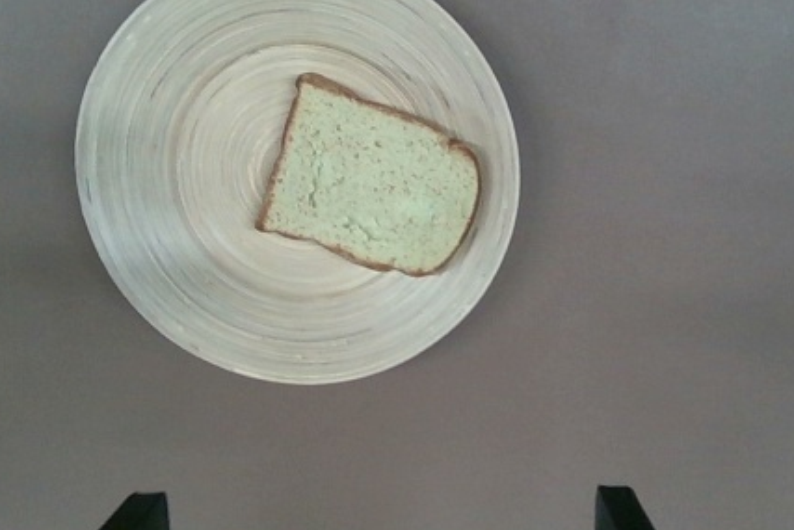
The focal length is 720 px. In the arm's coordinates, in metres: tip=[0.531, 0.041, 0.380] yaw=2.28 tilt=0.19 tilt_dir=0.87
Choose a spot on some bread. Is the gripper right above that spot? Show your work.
Bread: pixel (370, 185)
Spot straight below the gripper: (400, 184)
Gap right in the image ≈ -0.020 m
Gap up in the image ≈ 0.000 m
Image right, in the arm's axes = (cos(yaw), sin(yaw)) = (cos(2.28), sin(2.28)) = (-0.651, 0.759)
Image up, in the arm's axes = (-sin(yaw), cos(yaw)) = (-0.759, -0.651)
Move = gap right × image right + gap up × image up = -0.020 × (-0.651, 0.759) + 0.000 × (-0.759, -0.651) = (0.013, -0.015) m
Target = tip + move = (0.531, 0.041) + (0.013, -0.015) = (0.544, 0.026) m
Length of the move = √(0.013² + (-0.015)²) = 0.01985 m
Lined up (within 0.02 m)? 0.01985 < 0.02, so yes
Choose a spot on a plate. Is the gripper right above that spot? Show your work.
Plate: pixel (188, 97)
Spot straight below the gripper: (400, 184)
Gap right in the image ≈ -0.145 m
Gap up in the image ≈ 0.061 m
Image right, in the arm's axes = (cos(yaw), sin(yaw)) = (cos(2.28), sin(2.28)) = (-0.651, 0.759)
Image up, in the arm's axes = (-sin(yaw), cos(yaw)) = (-0.759, -0.651)
Move = gap right × image right + gap up × image up = -0.145 × (-0.651, 0.759) + 0.061 × (-0.759, -0.651) = (0.048, -0.150) m
Target = tip + move = (0.531, 0.041) + (0.048, -0.150) = (0.579, -0.109) m
Length of the move = √(0.048² + (-0.150)²) = 0.157 m
Lined up (within 0.02 m)? 0.157 ≥ 0.02, so no
